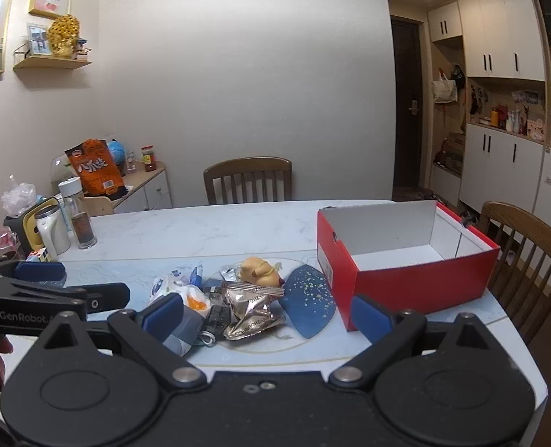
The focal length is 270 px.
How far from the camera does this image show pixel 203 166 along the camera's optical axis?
1.413 metres

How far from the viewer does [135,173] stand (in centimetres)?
131.9

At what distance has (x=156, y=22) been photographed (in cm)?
105.5

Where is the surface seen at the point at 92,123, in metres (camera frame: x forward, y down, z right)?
(1.160, -0.551, -0.978)

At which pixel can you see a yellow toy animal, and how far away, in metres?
[258, 270], 0.438 metres

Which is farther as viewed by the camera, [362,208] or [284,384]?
[362,208]

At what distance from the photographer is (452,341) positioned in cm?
6.6

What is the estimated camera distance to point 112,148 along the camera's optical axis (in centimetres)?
122.1

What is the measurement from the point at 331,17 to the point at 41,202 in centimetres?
149.4

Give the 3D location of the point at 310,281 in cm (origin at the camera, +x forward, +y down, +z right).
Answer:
(48.2, 10.5, 6.4)

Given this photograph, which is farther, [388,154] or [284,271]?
[388,154]

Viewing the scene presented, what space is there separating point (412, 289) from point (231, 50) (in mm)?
1331

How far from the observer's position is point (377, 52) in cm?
116.8

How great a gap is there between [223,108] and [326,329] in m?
1.227

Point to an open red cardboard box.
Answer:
(407, 264)

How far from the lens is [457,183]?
232.9cm

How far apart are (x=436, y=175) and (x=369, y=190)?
6.070ft

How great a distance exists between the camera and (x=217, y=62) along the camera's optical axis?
3.891ft

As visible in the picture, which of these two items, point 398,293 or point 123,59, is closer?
point 398,293
